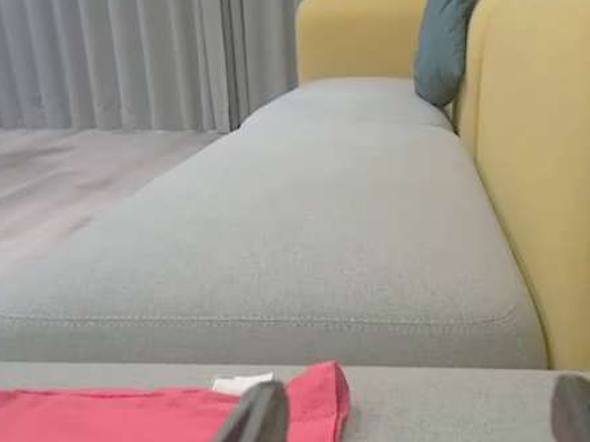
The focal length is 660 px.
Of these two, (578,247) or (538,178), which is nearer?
(578,247)

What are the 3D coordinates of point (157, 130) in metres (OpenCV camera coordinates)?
(-0.739, -0.478, 3.975)

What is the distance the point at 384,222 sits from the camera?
2.545ft

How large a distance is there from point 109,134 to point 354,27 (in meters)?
1.610

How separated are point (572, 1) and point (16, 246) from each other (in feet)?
5.539

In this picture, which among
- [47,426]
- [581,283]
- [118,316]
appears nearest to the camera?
[47,426]

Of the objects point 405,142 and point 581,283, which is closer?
point 581,283

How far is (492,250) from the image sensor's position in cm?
73.1

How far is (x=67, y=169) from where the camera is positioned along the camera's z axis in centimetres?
300.4

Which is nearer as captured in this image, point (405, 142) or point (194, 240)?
point (194, 240)

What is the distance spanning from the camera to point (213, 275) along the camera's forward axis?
0.660 metres

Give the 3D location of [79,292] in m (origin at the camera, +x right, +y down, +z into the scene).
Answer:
(-0.201, 0.070, 0.659)

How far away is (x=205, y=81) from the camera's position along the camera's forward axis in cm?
386.2

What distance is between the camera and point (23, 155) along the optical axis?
10.916ft

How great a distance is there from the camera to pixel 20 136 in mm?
3860

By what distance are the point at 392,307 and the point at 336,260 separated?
9.2 cm

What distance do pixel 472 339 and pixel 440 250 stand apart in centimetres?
14.5

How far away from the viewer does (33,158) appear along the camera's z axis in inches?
128.25

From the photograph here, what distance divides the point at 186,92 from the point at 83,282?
3.323m

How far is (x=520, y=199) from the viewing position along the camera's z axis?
81.7cm

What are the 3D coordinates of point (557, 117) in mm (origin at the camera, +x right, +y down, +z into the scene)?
(267, -108, 665)

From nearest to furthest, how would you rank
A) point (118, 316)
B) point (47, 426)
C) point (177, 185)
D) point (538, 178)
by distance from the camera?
point (47, 426) → point (118, 316) → point (538, 178) → point (177, 185)

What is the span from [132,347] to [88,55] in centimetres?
358.8
